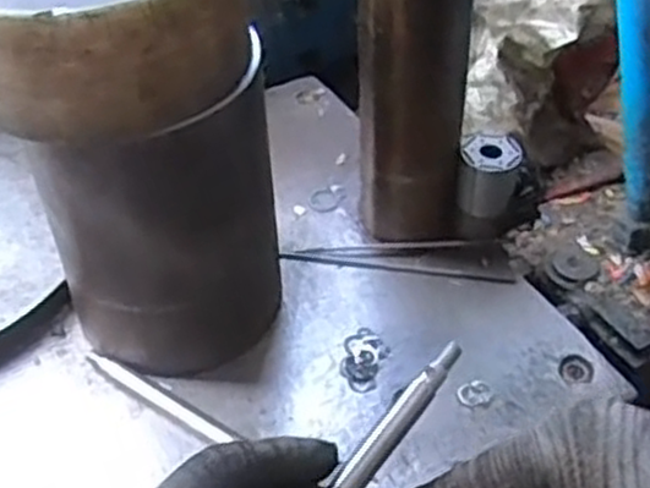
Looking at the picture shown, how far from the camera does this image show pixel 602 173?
79.8 cm

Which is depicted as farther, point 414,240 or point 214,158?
point 414,240

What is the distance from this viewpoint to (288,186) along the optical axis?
25.94 inches

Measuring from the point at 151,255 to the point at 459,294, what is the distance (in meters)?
0.213

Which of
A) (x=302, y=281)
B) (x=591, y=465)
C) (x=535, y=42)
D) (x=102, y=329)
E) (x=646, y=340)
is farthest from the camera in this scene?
(x=535, y=42)

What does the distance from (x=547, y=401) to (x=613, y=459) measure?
0.642 feet

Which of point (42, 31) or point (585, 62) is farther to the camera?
point (585, 62)

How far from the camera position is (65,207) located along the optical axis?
46.3 centimetres

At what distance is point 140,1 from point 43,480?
27.5 centimetres

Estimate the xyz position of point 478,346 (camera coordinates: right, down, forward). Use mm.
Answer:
(92, 61, 552)

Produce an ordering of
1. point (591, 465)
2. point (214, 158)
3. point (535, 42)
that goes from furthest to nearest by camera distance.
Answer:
point (535, 42)
point (214, 158)
point (591, 465)

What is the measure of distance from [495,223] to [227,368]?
0.648 ft

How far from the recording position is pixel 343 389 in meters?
0.532

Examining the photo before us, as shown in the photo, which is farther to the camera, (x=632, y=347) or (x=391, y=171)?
(x=632, y=347)

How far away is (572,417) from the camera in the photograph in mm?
347

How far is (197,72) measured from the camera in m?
0.407

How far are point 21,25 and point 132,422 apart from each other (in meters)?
0.247

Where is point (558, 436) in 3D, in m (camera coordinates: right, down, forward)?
(0.086, 0.071, 0.344)

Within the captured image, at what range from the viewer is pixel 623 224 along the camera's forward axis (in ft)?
2.313

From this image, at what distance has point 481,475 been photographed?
353 millimetres

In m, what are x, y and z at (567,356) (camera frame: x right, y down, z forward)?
(0.144, 0.067, 0.549)

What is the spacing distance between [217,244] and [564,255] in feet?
1.122

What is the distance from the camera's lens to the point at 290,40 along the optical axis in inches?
35.80
